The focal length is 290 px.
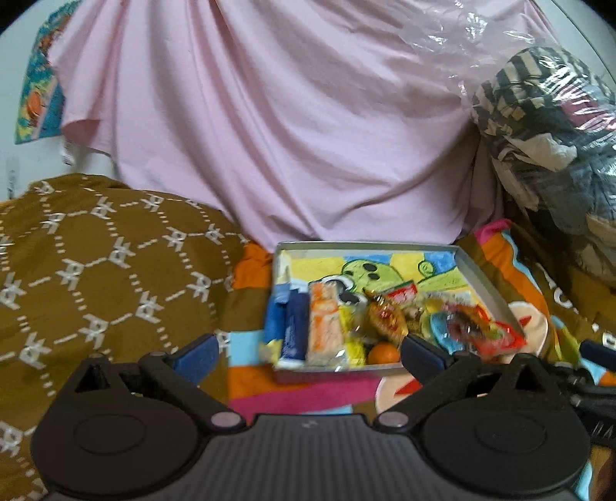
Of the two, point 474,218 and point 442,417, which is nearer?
point 442,417

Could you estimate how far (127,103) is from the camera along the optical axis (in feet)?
1.160

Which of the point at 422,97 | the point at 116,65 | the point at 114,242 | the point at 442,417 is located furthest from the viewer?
the point at 422,97

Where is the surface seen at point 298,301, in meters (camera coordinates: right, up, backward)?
(-0.016, -0.047, -0.386)

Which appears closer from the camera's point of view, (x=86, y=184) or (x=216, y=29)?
(x=86, y=184)

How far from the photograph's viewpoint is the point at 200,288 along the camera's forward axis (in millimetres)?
329

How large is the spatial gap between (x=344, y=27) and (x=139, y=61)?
39.4cm

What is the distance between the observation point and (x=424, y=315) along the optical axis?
370 millimetres

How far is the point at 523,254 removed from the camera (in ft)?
1.505

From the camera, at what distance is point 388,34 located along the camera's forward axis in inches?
16.46

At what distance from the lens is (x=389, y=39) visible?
1.397 feet

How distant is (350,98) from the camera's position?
45.9 cm

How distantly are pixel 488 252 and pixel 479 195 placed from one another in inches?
6.98

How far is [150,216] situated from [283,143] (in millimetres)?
259

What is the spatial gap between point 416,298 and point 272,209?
0.276 metres

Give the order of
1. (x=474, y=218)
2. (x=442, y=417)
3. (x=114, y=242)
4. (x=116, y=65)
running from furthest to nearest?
(x=474, y=218) → (x=116, y=65) → (x=114, y=242) → (x=442, y=417)

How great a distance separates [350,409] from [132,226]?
13.08 inches

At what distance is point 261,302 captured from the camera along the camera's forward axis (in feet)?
1.278

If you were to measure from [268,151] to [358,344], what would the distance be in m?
0.339

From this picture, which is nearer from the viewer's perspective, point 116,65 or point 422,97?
point 116,65

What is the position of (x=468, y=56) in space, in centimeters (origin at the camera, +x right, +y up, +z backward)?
(34.0, 45.2, -41.4)

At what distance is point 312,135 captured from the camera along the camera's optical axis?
0.463 meters

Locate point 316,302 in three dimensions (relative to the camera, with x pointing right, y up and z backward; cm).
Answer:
(0.8, -4.2, -34.2)
